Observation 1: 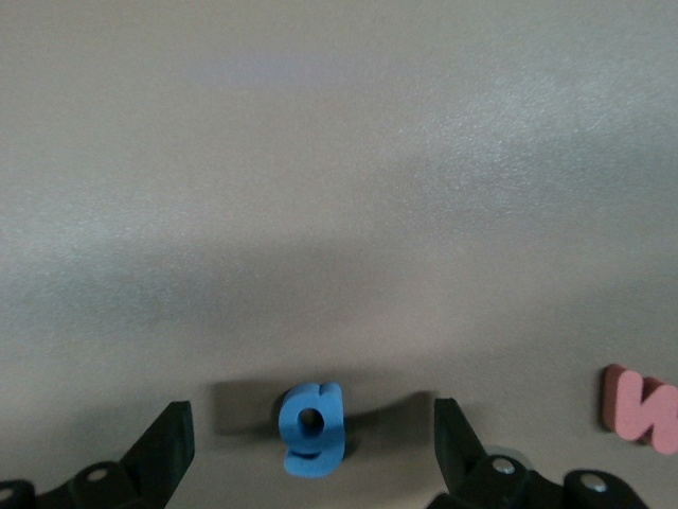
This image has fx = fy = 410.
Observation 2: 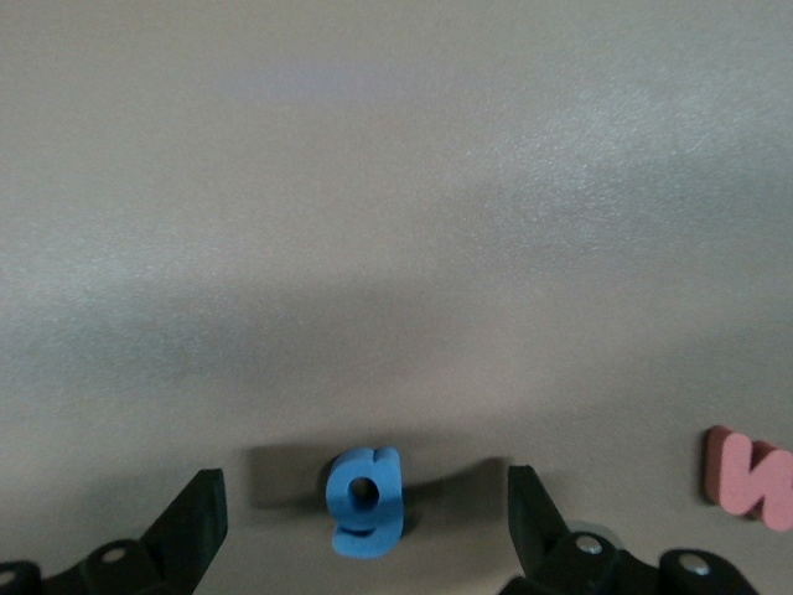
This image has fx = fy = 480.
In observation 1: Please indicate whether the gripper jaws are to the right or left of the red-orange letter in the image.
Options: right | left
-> left
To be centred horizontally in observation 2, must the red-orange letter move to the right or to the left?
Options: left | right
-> left
